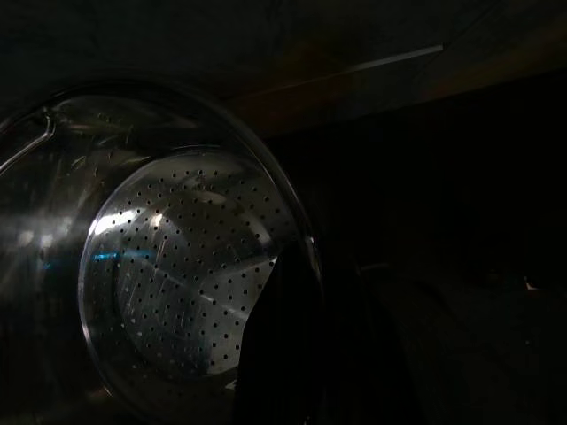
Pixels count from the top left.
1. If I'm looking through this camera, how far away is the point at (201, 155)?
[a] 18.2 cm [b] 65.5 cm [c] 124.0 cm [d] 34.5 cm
[a] 18.2 cm
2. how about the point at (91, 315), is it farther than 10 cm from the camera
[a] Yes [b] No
[a] Yes
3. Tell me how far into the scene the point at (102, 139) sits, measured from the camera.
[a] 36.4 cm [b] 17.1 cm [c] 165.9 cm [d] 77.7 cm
[b] 17.1 cm
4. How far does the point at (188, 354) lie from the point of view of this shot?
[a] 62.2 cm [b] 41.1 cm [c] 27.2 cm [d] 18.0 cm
[d] 18.0 cm
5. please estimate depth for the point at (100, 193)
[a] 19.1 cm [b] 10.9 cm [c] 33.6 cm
[a] 19.1 cm
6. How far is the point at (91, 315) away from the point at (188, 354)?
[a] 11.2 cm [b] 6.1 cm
[b] 6.1 cm
